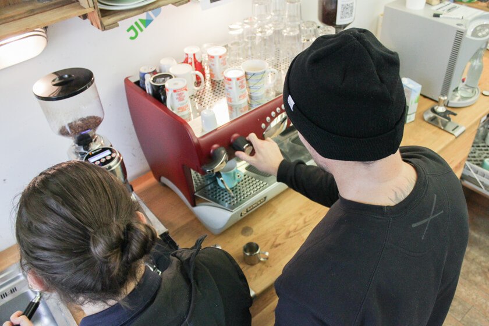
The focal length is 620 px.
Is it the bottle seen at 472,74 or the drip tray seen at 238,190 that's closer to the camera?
the drip tray
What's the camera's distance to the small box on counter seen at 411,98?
2.28 metres
